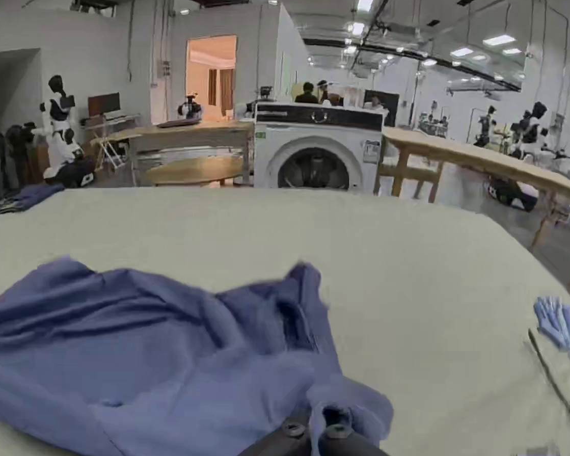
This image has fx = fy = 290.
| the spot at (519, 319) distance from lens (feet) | 1.2 |
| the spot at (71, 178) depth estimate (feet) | 9.9 |
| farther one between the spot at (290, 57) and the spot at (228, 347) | spot at (290, 57) |
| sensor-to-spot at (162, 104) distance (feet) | 18.6 |
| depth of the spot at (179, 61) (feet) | 18.1 |
